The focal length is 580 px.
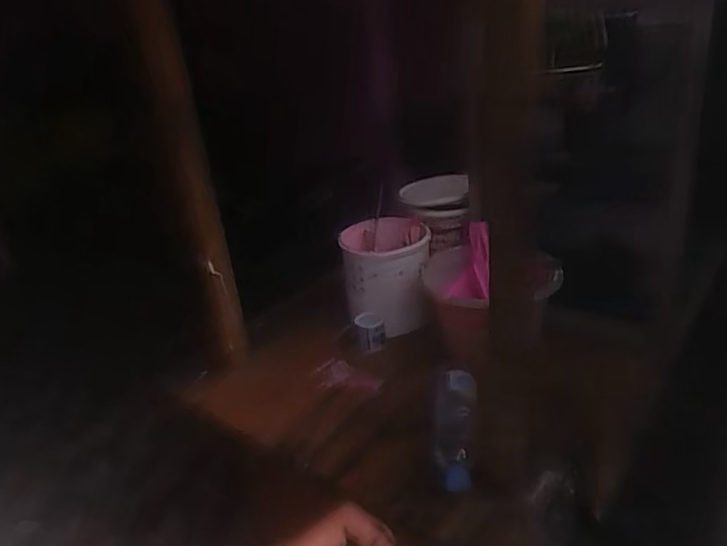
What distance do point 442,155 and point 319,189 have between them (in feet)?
1.751

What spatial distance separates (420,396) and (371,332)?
0.204m

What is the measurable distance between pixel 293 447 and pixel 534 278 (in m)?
0.472

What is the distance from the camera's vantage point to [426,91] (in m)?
1.273

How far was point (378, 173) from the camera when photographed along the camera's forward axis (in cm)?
168.0

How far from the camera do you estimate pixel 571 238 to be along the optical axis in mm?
1363

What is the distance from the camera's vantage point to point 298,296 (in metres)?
1.405

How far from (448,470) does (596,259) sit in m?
0.764

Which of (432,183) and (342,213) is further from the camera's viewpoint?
(342,213)

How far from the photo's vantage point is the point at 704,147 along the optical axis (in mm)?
1049

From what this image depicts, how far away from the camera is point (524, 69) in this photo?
3.285ft

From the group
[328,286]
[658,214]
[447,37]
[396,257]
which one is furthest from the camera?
[328,286]

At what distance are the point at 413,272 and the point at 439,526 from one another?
470mm

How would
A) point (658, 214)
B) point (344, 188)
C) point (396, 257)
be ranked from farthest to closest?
point (344, 188) → point (658, 214) → point (396, 257)

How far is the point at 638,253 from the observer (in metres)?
1.284

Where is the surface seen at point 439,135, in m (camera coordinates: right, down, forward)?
(0.183, -0.332, 1.396)

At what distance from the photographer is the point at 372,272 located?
43.55 inches

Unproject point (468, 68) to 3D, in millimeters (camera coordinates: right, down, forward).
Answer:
(197, -382, 1079)

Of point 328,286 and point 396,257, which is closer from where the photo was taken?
point 396,257

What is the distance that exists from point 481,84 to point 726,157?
18.72 inches

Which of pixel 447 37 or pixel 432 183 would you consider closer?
pixel 447 37

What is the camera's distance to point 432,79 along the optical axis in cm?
120.7

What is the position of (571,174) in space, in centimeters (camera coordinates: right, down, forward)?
(44.6, -21.1, 122.7)
